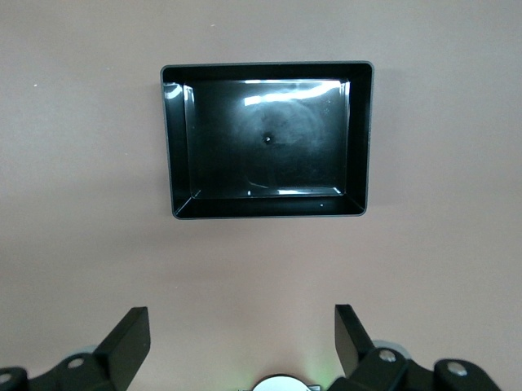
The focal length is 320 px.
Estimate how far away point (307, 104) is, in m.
0.579
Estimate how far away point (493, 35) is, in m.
0.544
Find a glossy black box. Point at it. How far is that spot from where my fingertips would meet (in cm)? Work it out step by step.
Where the fingertips would meet: at (242, 311), depth ≈ 16.4 cm
Glossy black box: at (269, 138), depth ≈ 59.4 cm
Forward = object depth − fingertip depth = 59.4 − 16.4 = 43.0 cm
Right of the fingertips ≈ 2.3 cm
Down from the fingertips ≈ -16.9 cm
Straight-line distance = √(forward² + right² + down²) = √(43.0² + 2.3² + (-16.9)²) = 46.3 cm
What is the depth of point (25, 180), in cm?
61.8
